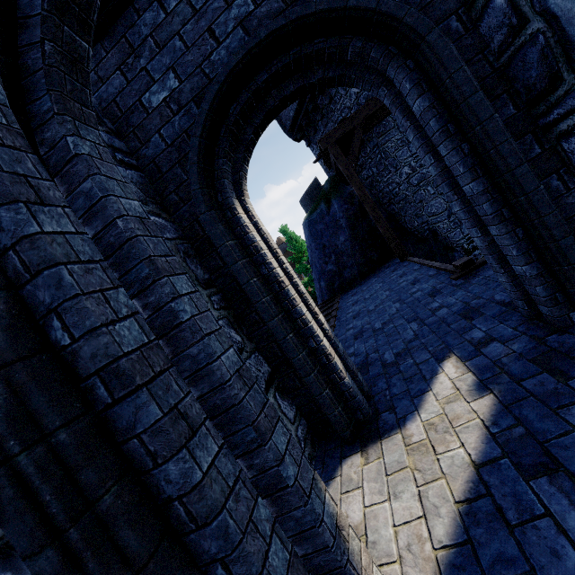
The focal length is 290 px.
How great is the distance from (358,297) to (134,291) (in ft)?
26.6

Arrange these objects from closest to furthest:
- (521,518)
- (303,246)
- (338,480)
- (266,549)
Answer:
1. (266,549)
2. (521,518)
3. (338,480)
4. (303,246)

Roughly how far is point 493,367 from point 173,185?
334 cm

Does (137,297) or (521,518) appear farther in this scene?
(521,518)

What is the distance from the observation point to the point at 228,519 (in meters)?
0.81

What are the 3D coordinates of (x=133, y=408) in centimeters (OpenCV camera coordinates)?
(-42, 33, 78)

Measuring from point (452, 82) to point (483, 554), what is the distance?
2.80 m

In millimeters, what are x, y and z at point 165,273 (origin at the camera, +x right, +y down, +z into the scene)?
(-487, -56, 1150)

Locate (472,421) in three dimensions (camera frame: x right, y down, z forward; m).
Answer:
(1.30, 0.95, 2.02)

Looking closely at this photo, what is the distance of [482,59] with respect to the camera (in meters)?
2.20

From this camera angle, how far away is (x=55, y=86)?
1.11 meters

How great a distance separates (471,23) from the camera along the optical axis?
7.15ft

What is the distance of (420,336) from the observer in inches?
148

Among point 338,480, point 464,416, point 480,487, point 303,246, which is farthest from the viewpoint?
point 303,246

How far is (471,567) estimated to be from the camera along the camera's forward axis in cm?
129

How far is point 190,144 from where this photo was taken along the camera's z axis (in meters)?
2.52

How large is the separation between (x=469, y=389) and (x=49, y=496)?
2.65 m

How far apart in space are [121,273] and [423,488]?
2087 mm

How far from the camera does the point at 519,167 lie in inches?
79.4

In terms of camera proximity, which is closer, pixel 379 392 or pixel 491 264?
pixel 491 264

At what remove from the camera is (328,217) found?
1184cm

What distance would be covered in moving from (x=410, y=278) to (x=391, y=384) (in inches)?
180

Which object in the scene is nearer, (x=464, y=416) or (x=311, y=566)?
(x=311, y=566)
